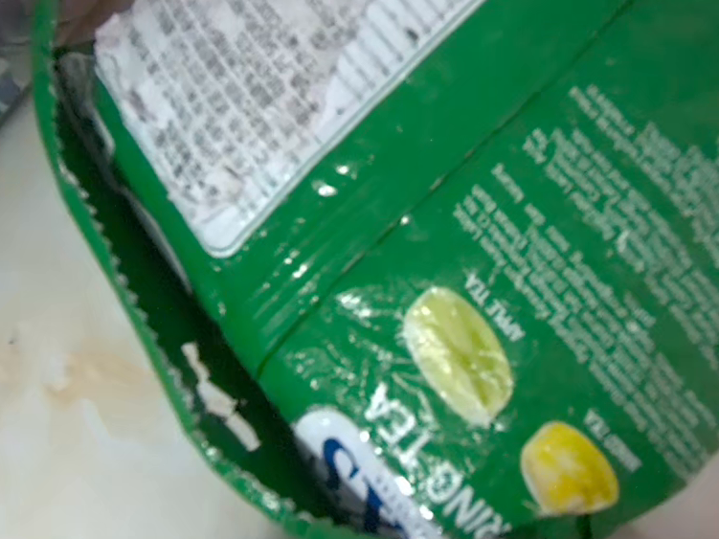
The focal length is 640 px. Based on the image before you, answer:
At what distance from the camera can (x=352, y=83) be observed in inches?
3.65

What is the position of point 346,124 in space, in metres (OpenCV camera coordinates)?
(-0.001, -0.019, 0.093)

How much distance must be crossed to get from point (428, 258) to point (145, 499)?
2.57 inches

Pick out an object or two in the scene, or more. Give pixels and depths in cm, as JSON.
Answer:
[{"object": "crumpled green packet", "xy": [537, 157], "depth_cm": 8.4}]

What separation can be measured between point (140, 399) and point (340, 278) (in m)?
0.05

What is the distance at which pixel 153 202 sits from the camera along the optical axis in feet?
0.35

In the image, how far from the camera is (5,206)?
5.38 inches

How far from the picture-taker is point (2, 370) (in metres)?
0.13

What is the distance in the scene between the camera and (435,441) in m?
0.09

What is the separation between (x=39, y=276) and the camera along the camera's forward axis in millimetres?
132

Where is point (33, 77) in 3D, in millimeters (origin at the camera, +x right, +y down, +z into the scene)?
(-50, -29, 115)

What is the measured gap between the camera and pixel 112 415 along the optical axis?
12.3 cm

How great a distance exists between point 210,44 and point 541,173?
53 mm

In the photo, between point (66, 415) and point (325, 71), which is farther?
point (66, 415)

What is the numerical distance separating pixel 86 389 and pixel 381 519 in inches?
2.40

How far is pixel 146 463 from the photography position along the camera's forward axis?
0.12 meters

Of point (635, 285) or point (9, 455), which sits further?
point (9, 455)
